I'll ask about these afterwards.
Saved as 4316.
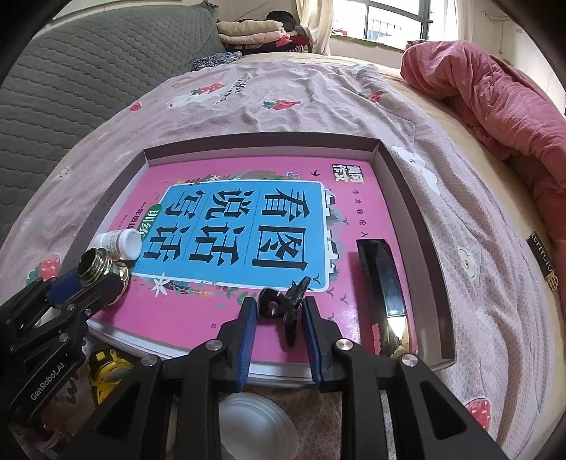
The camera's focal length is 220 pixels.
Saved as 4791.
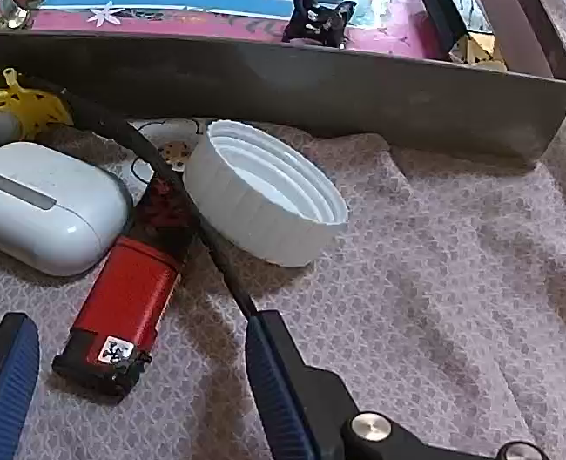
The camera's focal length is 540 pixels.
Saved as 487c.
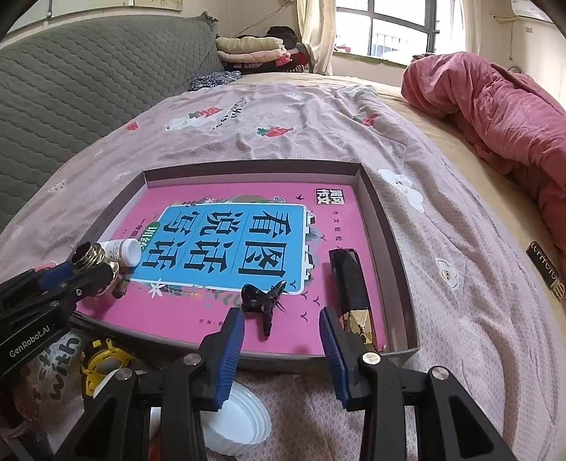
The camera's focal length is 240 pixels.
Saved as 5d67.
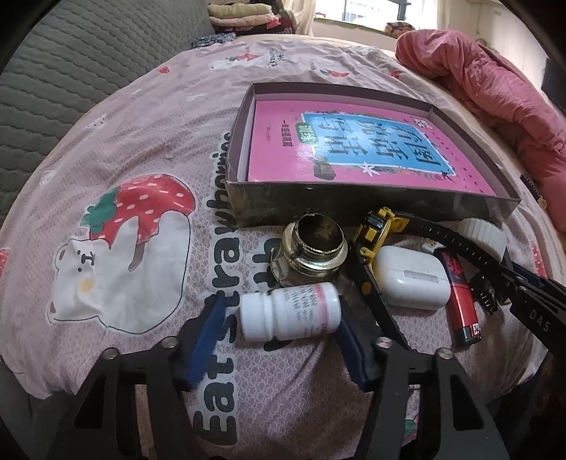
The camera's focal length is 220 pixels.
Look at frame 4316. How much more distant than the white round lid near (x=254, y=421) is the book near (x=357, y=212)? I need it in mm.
About 81 mm further away.

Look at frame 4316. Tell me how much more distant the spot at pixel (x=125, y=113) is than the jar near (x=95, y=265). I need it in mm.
Looks like 314 mm.

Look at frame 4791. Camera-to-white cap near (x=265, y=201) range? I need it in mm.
It's roughly 145 mm from the lens.

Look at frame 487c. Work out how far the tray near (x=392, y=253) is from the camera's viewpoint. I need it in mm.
The camera is 169 mm from the tray near (x=392, y=253).

